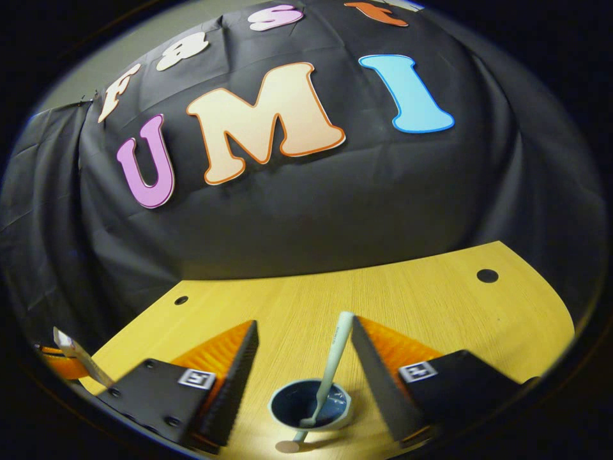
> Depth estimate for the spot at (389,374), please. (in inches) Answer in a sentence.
The spot at (389,374) has a depth from the camera of 2.6 in.
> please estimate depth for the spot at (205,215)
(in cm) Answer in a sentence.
In this image, the depth of the spot at (205,215) is roughly 54.4 cm.
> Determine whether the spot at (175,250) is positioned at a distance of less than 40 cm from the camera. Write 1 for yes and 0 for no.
0
